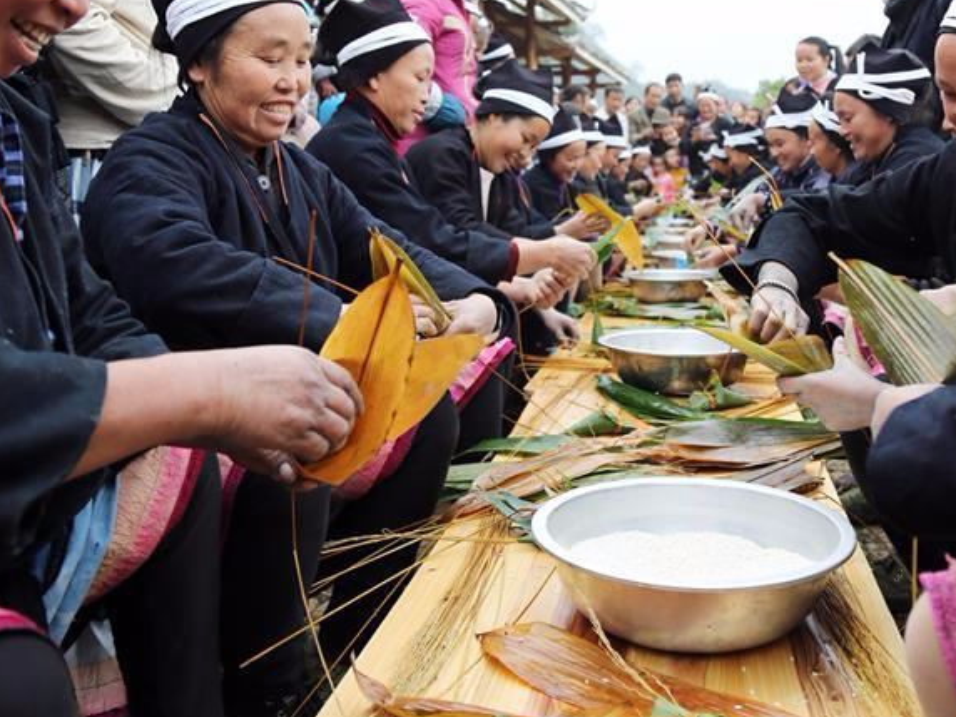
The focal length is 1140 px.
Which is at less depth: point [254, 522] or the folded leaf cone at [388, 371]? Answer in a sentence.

Of point [254, 522] and the folded leaf cone at [388, 371], the lower depth value goes to the folded leaf cone at [388, 371].

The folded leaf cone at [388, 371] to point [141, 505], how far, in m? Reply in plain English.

Straight-line distance, the folded leaf cone at [388, 371] to point [141, 505]: 0.25 m.

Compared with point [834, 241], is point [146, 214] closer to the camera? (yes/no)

Yes

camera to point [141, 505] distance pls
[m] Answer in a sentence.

Along the camera's viewing axis, point [141, 505] is 1.03 m out.

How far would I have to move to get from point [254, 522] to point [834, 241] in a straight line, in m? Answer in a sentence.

Measured in 3D, the distance from point [254, 522] to point [834, 241] is 1.03 m.

